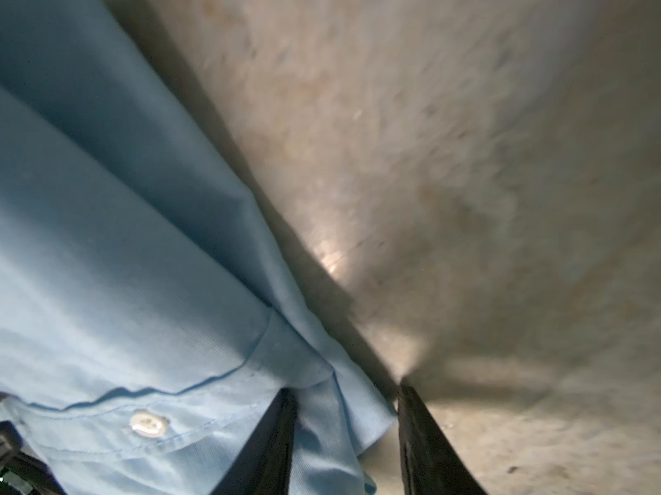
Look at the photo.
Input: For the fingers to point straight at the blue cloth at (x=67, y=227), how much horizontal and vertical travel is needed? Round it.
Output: 0.06 meters left and 0.06 meters up
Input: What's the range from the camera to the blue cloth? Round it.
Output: Approximately 0.07 meters
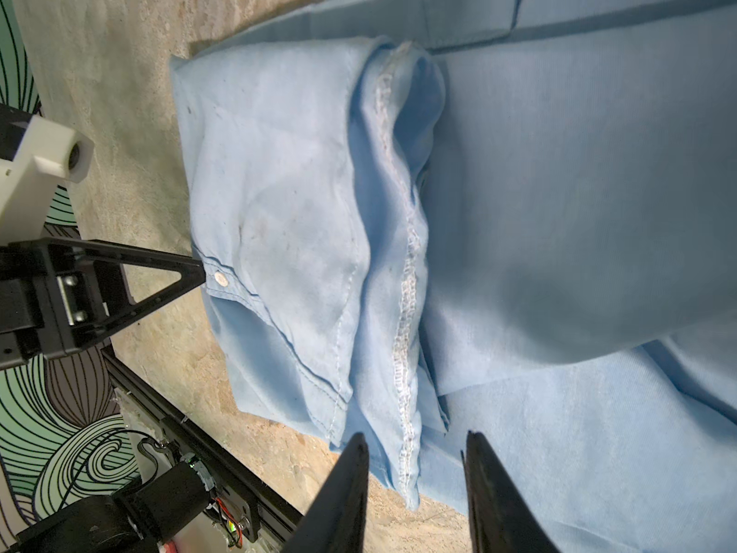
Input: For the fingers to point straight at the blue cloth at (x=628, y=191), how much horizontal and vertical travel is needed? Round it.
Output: 0.07 meters right and 0.06 meters up
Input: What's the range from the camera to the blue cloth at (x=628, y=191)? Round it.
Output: Approximately 0.10 meters
